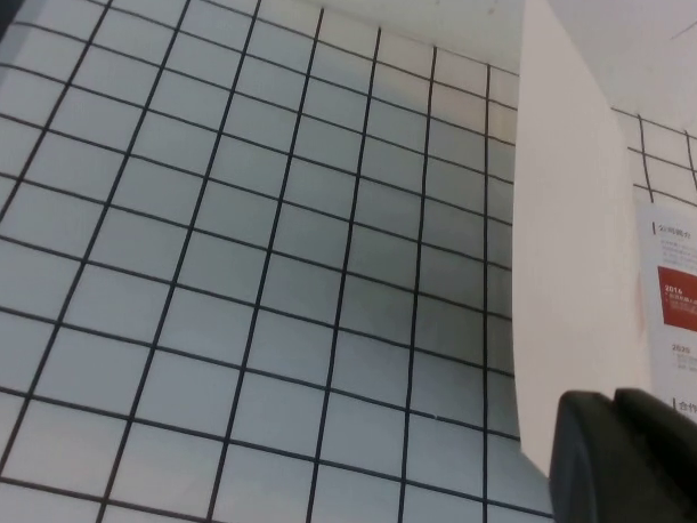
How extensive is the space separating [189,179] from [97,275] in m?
0.091

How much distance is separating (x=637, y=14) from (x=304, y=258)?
12.48 inches

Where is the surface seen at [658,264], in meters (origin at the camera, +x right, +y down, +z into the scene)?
(0.223, 0.002, 0.503)

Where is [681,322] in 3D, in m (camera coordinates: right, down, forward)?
(0.227, 0.042, 0.476)

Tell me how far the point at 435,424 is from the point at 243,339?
0.122 metres

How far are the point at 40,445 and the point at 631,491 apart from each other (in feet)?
1.032

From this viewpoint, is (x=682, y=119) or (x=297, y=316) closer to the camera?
(x=297, y=316)

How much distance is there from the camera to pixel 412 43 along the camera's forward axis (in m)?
0.588

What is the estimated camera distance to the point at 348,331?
41.6 cm

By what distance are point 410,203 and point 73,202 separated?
8.74 inches

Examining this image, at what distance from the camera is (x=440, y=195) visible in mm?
504

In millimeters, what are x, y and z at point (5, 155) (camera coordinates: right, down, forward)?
(-204, -63, 411)

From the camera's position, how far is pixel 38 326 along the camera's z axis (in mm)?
361

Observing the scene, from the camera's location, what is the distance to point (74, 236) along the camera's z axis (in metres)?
0.396

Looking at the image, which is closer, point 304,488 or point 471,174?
point 304,488

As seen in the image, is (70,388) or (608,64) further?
(608,64)

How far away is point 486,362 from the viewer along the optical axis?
0.437 m

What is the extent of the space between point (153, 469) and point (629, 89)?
0.477 m

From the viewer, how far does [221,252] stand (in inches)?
16.53

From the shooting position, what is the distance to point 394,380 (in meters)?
0.409

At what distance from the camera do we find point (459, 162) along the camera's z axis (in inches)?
20.81
